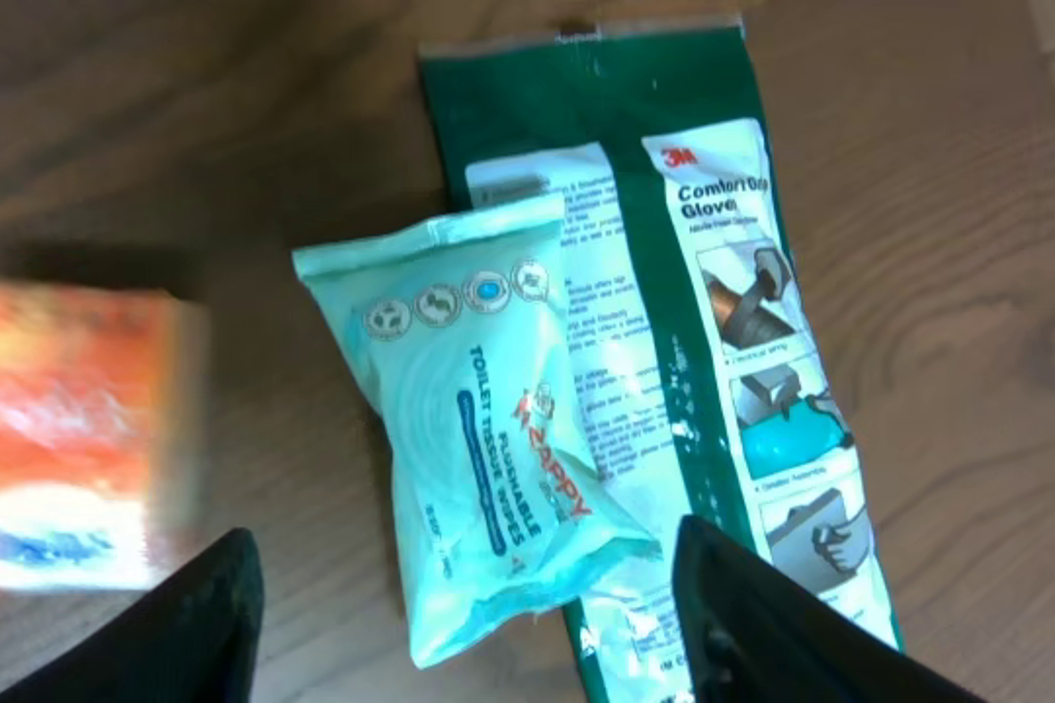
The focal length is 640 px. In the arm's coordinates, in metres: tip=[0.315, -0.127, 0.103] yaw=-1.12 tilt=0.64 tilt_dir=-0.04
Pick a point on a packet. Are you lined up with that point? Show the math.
Packet: at (442, 293)
Going straight down, the gripper lands at: (339, 500)
Offset right in the picture ≈ 0.025 m
Offset up in the picture ≈ 0.063 m
Picture right, in the arm's axes = (cos(yaw), sin(yaw)) = (cos(-1.12), sin(-1.12)) = (0.436, -0.900)
Picture up, in the arm's axes = (-sin(yaw), cos(yaw)) = (0.900, 0.436)
Move = offset right · picture right + offset up · picture up = 0.025 · (0.436, -0.900) + 0.063 · (0.900, 0.436) = (0.068, 0.005) m
Target = tip + move = (0.315, -0.127) + (0.068, 0.005) = (0.383, -0.122) m
Length of the move = √(0.068² + 0.005²) = 0.068 m
Lined up (within 0.02 m)? 0.068 ≥ 0.02, so no
